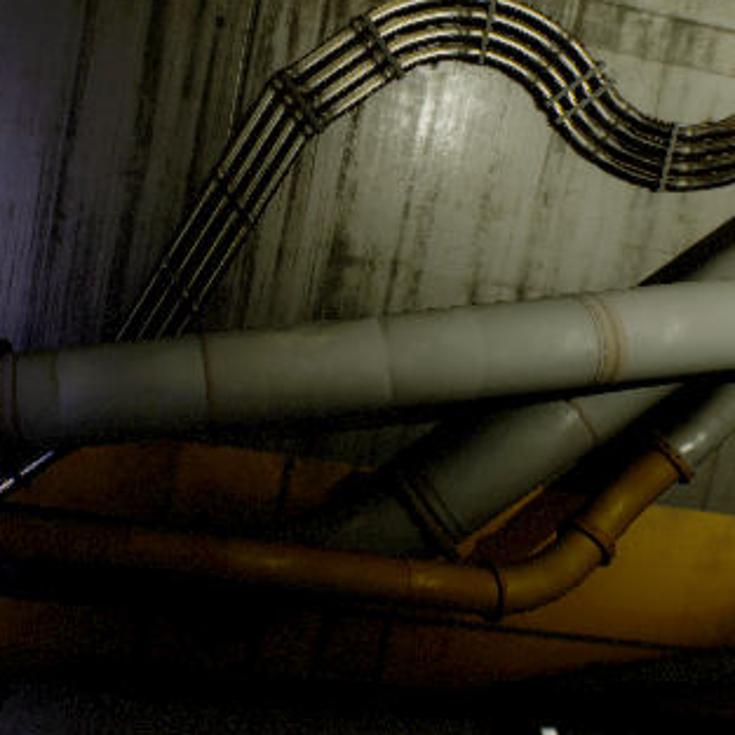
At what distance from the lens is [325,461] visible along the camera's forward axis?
5.14 m

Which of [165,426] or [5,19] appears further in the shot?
[5,19]

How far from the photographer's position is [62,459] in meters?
4.64

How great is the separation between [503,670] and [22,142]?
16.0 feet

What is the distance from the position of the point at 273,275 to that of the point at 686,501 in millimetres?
3391

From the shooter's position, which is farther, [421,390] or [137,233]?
[137,233]

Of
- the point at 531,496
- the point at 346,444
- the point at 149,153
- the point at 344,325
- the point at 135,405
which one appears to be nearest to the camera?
the point at 135,405

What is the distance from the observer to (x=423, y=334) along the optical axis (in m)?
3.84

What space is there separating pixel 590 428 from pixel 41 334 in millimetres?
3315

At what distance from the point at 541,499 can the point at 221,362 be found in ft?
9.60

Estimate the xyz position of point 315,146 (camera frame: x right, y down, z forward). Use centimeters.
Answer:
(-33, -139, 458)

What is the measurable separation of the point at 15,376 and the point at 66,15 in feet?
7.23

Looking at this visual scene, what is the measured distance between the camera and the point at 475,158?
489cm

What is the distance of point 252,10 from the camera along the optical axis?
425cm

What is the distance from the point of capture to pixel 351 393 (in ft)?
12.3

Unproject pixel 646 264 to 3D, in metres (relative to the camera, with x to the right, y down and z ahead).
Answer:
(1.81, -0.74, 5.42)

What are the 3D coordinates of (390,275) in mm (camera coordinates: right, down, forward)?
(124, -614, 4937)

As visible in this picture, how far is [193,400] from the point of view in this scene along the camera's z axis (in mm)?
3532

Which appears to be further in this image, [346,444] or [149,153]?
[346,444]

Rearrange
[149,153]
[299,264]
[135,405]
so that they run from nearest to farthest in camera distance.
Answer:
[135,405] < [149,153] < [299,264]

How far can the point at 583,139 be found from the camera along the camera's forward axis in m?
4.97

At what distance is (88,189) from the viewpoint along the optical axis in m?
4.24

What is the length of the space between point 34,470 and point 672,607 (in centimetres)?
462
